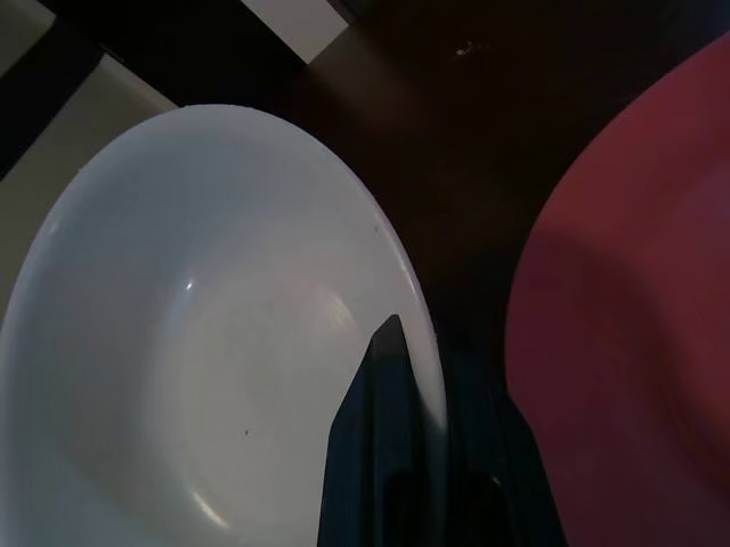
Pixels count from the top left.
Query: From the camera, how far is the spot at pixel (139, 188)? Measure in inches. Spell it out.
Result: five inches
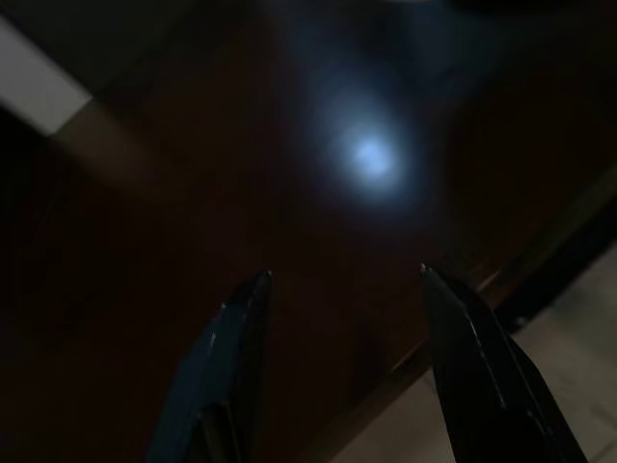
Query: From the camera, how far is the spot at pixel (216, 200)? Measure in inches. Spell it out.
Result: eleven inches
